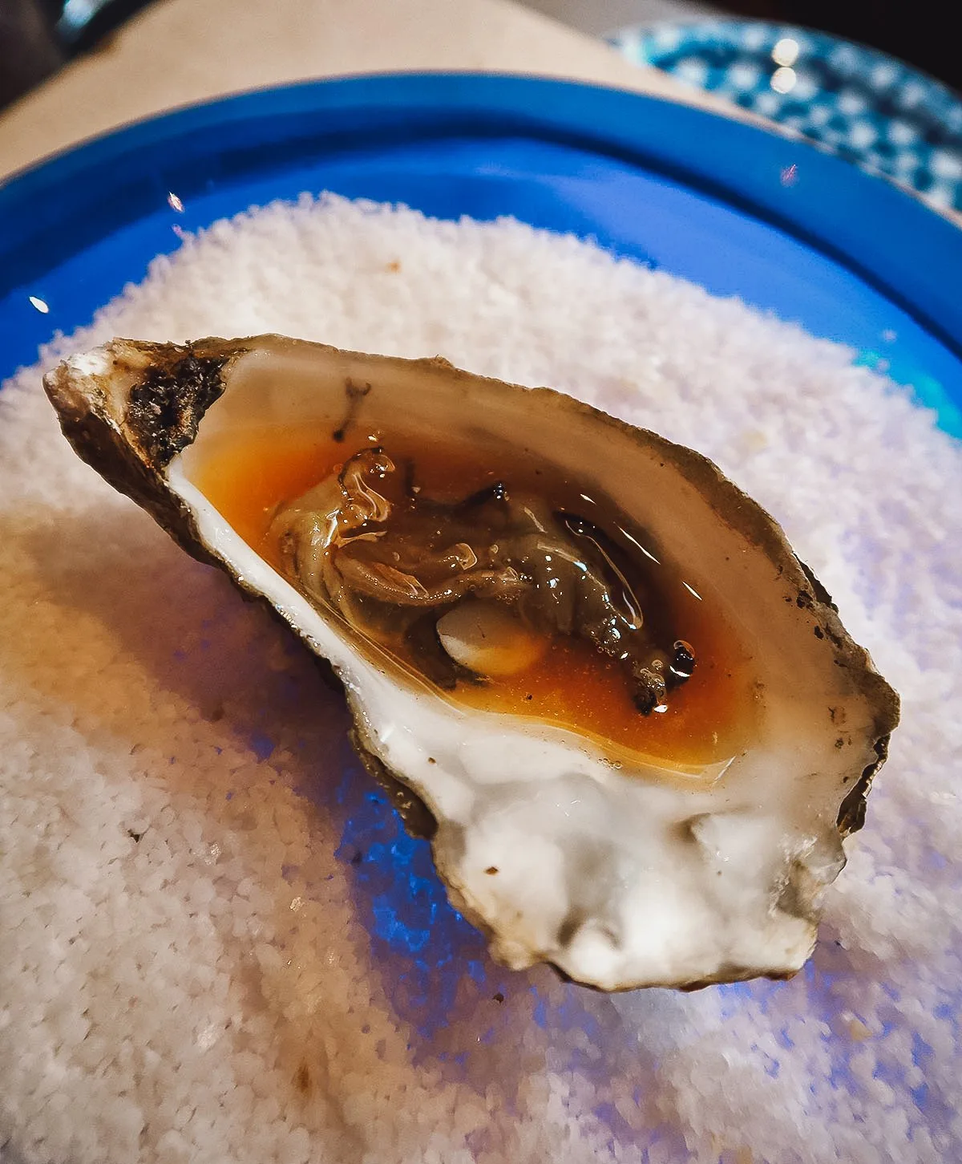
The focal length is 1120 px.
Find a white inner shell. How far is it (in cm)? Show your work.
Position in the image: (554, 784)
Endpoints: (268, 347), (792, 970)
Apparent size = √((792 − 268)² + (970 − 347)²) = 814 px
Actual size ≈ 7.8 cm
Depth = focal length × actual size ÷ apparent size = 1120 × 7.8 ÷ 814 = 10.7 cm
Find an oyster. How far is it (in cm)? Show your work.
Position in the image: (527, 638)
Endpoints: (114, 341), (830, 882)
Apparent size = √((830 − 114)² + (882 − 341)²) = 897 px
Actual size ≈ 9.1 cm
Depth = focal length × actual size ÷ apparent size = 1120 × 9.1 ÷ 897 = 11.4 cm
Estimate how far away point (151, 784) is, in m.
0.122
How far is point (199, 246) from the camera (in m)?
0.155
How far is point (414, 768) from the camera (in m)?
0.106
